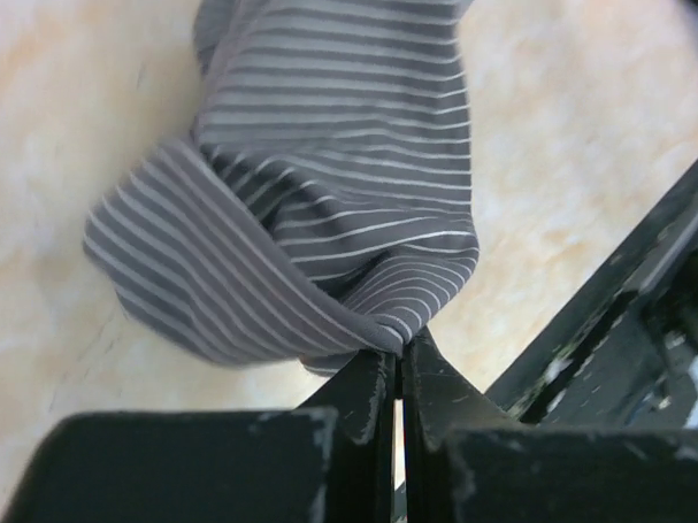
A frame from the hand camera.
Camera distance of point <679, 153>? -> 46.6 cm
What's the range from the camera to point <544, 313>? -> 32.8 cm
Report the point-to-point distance between point <635, 344> and point <677, 53>. -> 34.7 cm
In this image, which is closer: point <677, 53> or point <635, 344>? -> point <635, 344>
Can you tell how far point <612, 239> is from the camera? -> 38.1 cm
Tell me how far into the scene point <593, 321> sits, measured from the camera. -> 36.4 cm
Range to point <342, 82>? -> 18.1 cm
